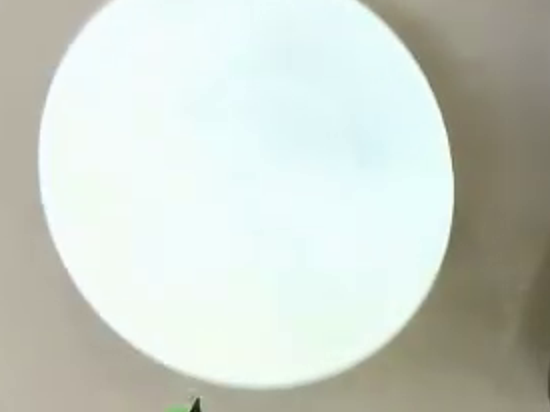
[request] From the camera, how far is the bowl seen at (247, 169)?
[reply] Approximately 180 millimeters
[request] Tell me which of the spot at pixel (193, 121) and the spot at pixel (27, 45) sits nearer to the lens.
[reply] The spot at pixel (193, 121)
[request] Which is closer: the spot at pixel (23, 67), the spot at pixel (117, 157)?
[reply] The spot at pixel (117, 157)
